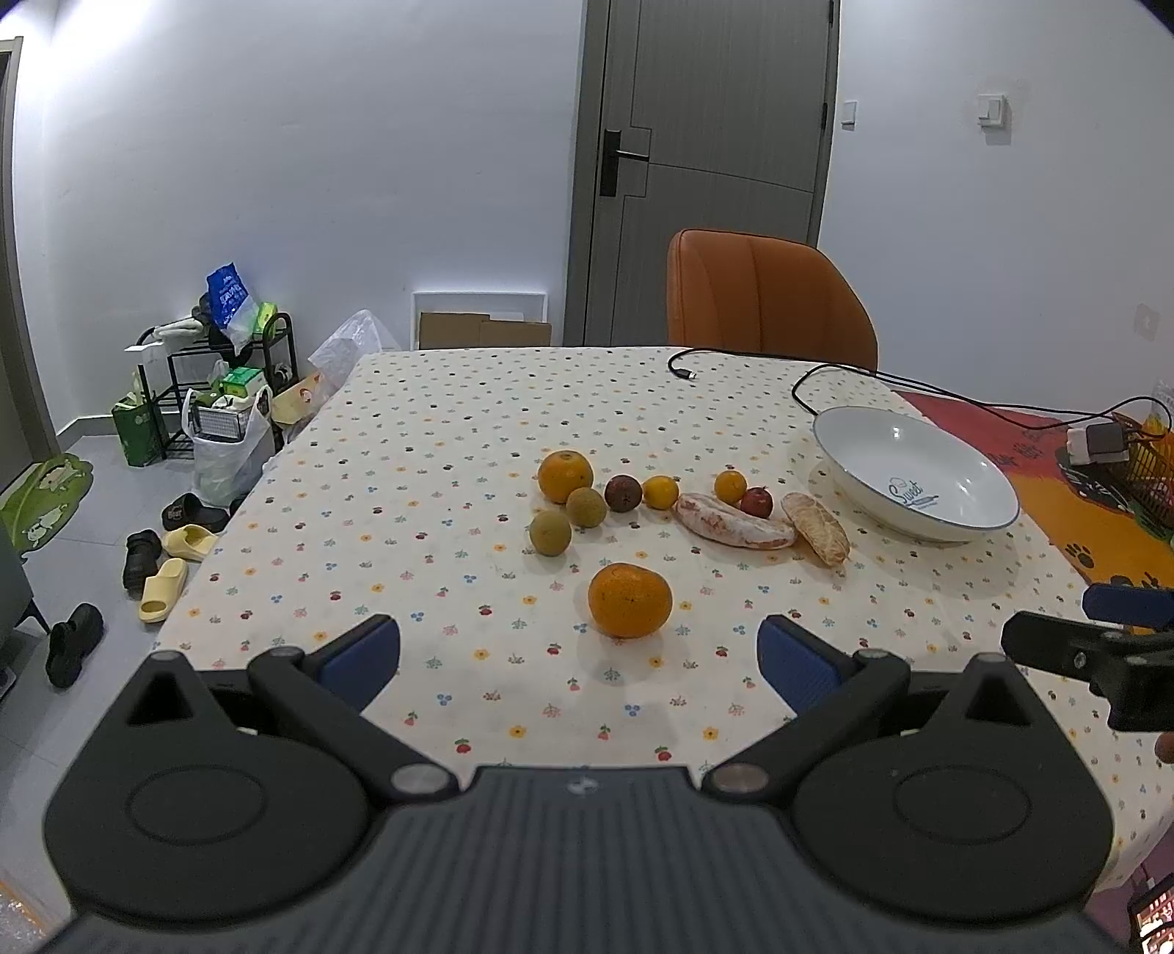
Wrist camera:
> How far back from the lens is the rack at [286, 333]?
~169.8cm
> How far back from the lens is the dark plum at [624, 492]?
~37.9cm
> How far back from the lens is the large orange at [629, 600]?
~27.3cm
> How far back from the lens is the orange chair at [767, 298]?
~87.1cm
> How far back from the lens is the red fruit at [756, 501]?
~38.3cm
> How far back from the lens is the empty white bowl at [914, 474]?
~45.9cm
